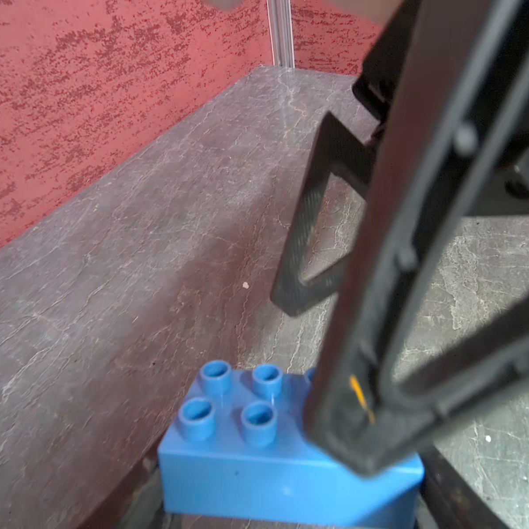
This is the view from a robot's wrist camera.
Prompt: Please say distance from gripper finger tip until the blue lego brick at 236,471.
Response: 1.1 inches

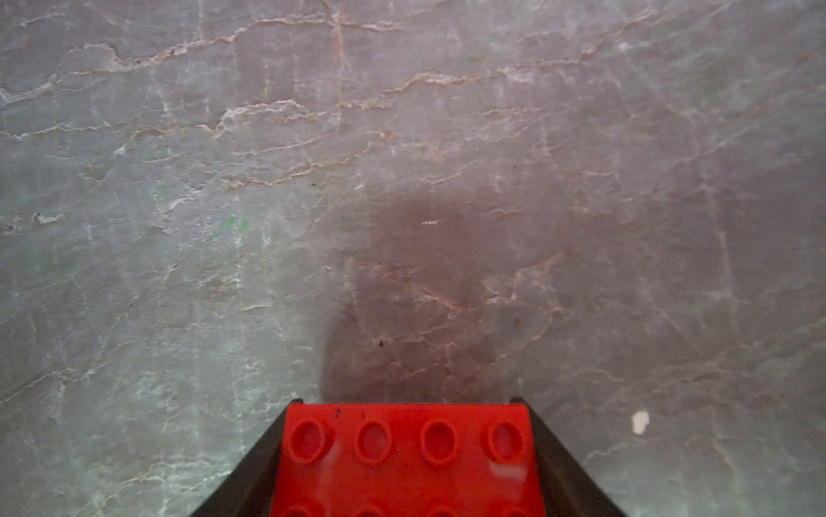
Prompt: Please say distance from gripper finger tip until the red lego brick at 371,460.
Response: 1.2 inches

